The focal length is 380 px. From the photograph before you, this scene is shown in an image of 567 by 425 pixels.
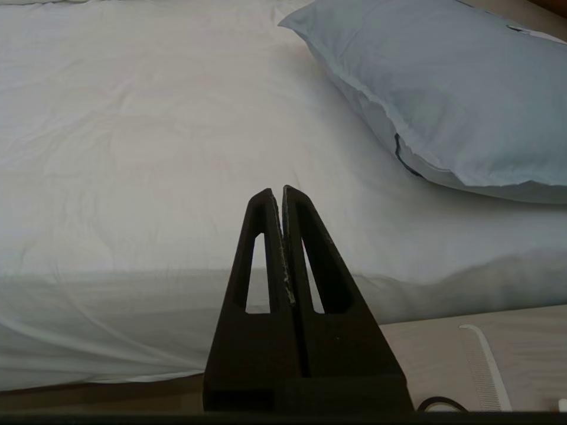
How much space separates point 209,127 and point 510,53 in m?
0.40

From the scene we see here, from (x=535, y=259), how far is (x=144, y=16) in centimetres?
101.6

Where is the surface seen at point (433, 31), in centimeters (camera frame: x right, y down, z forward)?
(18.8, -22.9, 49.2)

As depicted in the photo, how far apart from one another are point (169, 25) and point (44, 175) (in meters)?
0.60

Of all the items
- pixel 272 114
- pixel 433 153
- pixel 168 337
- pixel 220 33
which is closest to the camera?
pixel 433 153

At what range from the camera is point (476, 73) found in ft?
1.35

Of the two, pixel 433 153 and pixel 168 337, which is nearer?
pixel 433 153

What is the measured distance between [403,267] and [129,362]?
0.38 meters

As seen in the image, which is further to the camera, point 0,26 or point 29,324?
point 0,26

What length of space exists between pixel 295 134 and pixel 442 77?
233mm

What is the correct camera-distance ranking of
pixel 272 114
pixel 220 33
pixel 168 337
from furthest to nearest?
1. pixel 220 33
2. pixel 272 114
3. pixel 168 337

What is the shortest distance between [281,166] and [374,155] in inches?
5.33

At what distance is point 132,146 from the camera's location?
21.86 inches

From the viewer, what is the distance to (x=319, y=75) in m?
0.74

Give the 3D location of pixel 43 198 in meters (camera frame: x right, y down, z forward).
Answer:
(-0.319, -0.019, 0.472)

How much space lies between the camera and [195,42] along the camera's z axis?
2.789ft

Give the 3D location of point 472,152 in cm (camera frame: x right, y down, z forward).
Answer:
(16.5, -5.3, 34.7)

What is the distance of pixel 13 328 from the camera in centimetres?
43.5

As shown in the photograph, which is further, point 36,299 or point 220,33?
point 220,33

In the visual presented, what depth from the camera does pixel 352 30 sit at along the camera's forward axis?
1.891 ft

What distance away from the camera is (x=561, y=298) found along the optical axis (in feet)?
1.78

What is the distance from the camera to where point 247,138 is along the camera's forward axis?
0.58 meters

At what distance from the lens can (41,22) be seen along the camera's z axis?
929 mm
